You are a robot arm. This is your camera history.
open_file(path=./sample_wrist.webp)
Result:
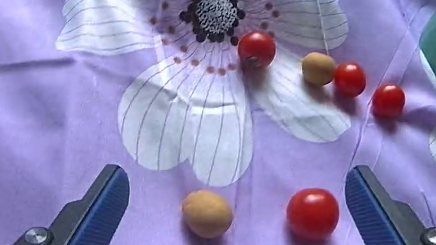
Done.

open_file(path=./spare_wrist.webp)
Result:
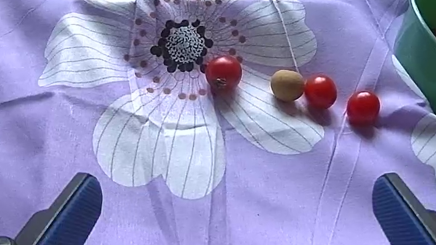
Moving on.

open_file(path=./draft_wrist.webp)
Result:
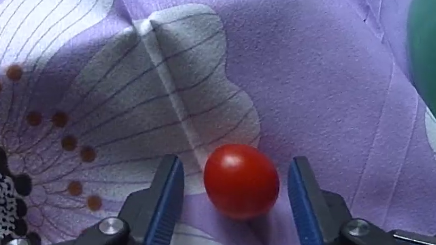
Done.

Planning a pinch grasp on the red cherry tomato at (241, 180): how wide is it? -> About 0.03 metres.
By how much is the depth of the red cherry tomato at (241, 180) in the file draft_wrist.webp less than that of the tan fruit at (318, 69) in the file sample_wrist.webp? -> 0.13 metres.
